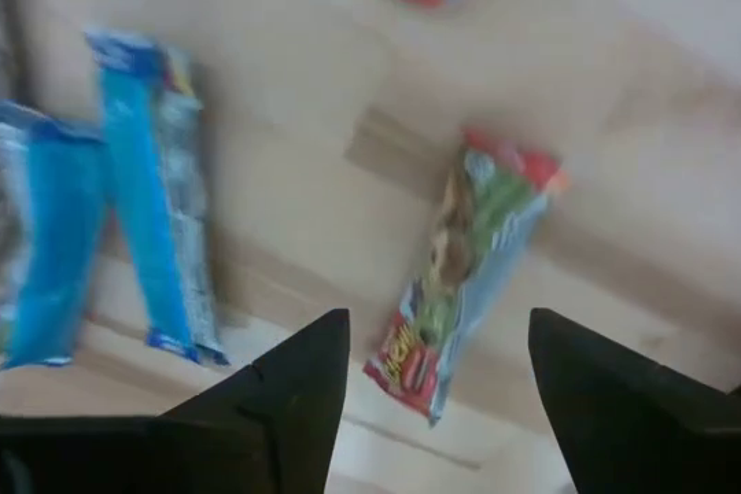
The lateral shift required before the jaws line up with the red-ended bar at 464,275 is 17 millimetres to the right.
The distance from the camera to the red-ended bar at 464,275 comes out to 184 millimetres.
